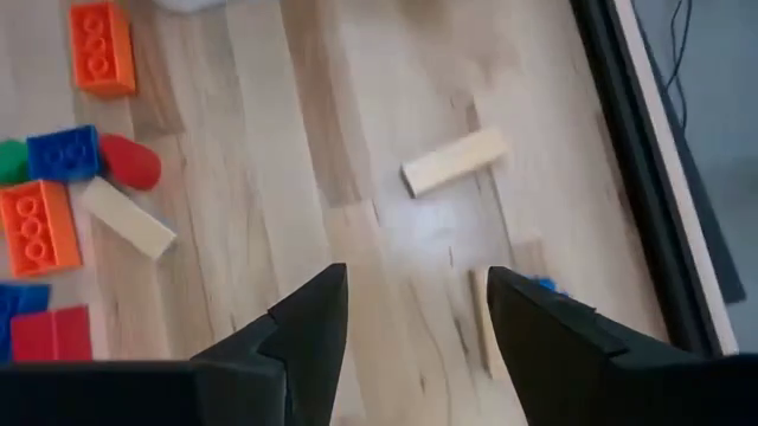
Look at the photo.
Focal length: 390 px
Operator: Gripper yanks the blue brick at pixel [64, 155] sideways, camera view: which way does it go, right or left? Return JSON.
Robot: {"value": "right"}
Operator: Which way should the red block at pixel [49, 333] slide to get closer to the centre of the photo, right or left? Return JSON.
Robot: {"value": "right"}
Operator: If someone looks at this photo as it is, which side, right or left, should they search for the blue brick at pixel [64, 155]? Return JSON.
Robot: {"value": "left"}
